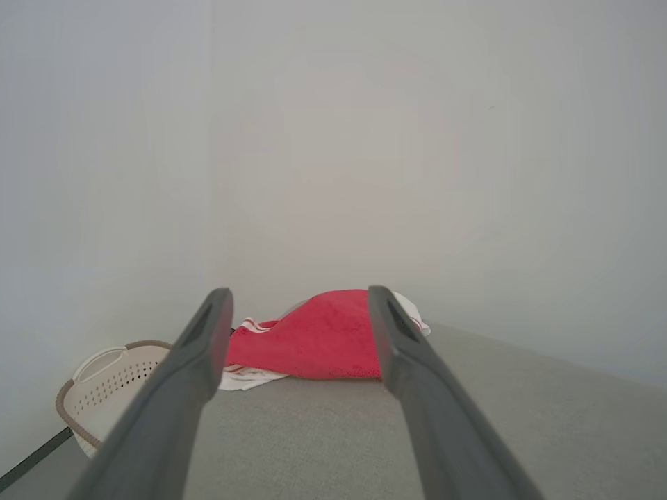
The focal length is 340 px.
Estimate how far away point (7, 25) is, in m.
0.441
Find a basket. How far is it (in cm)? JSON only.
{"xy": [94, 396], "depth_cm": 64.4}
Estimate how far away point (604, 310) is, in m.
0.584
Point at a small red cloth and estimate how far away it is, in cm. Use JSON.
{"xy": [314, 344], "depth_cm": 38.8}
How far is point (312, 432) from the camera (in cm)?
32.7
